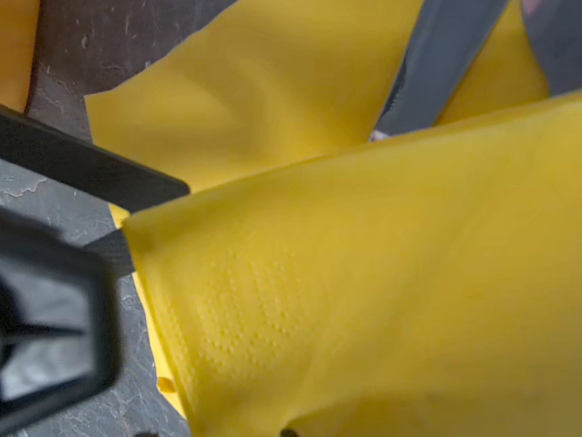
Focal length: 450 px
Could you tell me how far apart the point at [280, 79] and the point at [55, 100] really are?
About 13.2 cm.

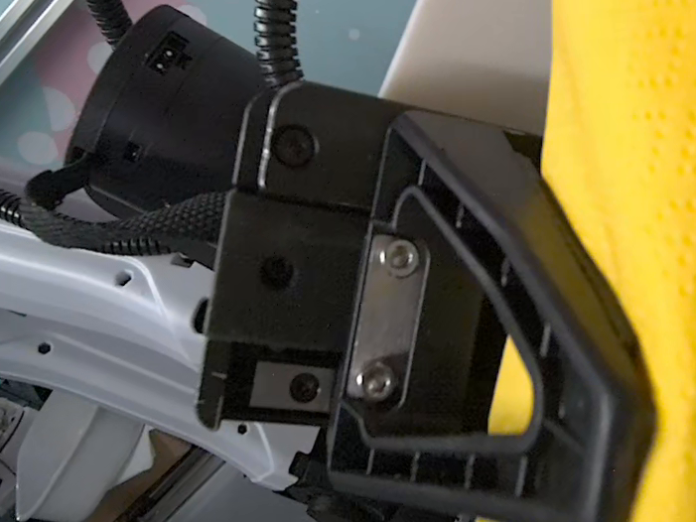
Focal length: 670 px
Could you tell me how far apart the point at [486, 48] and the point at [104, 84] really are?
About 10.8 cm.

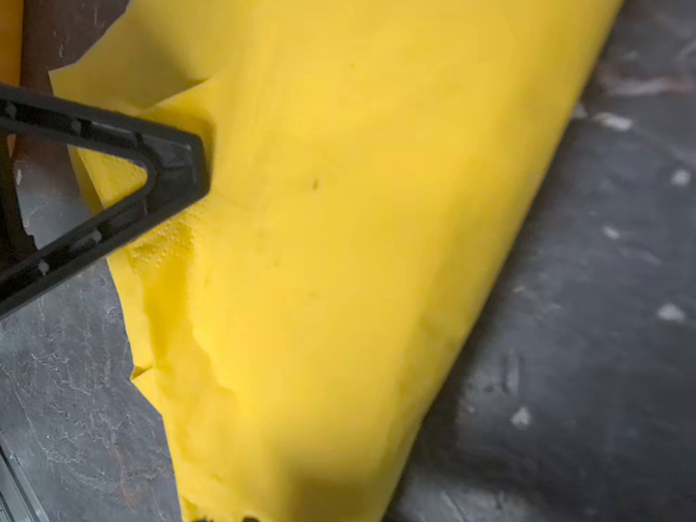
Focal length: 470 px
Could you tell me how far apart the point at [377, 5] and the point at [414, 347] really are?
About 5.6 cm.

